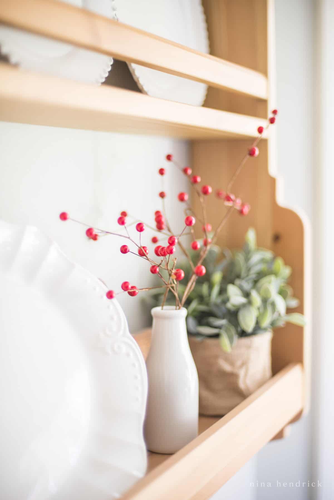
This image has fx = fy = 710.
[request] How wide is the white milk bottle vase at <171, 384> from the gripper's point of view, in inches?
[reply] 2.1 in
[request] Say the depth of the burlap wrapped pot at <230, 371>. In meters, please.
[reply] 0.893 m
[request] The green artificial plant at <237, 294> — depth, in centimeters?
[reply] 90.9 cm
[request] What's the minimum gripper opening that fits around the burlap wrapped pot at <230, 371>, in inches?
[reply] 4.6 in
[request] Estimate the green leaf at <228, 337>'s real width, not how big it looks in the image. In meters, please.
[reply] 0.021 m
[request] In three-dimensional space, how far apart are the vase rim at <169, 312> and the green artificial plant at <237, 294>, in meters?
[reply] 0.152 m
